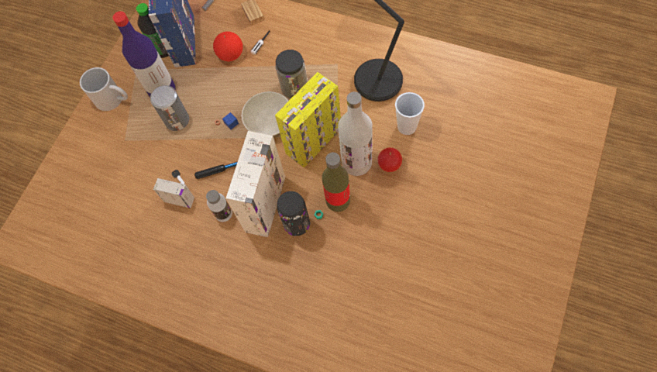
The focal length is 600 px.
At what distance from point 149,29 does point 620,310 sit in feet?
6.131

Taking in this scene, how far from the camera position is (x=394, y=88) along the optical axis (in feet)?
5.103

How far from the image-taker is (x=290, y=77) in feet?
4.882

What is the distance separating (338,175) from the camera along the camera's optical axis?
129.2 centimetres

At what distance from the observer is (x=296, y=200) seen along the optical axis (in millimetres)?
1317

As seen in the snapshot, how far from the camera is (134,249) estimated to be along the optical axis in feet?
4.727

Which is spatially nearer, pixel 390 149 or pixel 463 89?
pixel 390 149

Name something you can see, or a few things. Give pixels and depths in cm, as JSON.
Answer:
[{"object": "bowl", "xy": [263, 112], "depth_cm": 156.7}, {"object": "jar", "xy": [293, 213], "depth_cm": 130.5}, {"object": "can", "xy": [170, 108], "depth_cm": 146.5}]

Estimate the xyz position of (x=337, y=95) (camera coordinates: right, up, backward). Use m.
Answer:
(0.021, 0.210, -1.389)

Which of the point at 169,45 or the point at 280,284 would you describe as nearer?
the point at 280,284

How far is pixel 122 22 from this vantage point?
1.345 metres

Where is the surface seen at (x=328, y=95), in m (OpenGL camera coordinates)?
(0.001, 0.204, -1.351)

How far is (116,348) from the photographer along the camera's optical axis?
2242 mm

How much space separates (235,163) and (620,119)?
1773 mm

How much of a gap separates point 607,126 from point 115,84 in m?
1.267

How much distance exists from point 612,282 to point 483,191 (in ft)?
3.584

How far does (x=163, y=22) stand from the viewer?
1.477 metres

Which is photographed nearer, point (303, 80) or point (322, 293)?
point (322, 293)
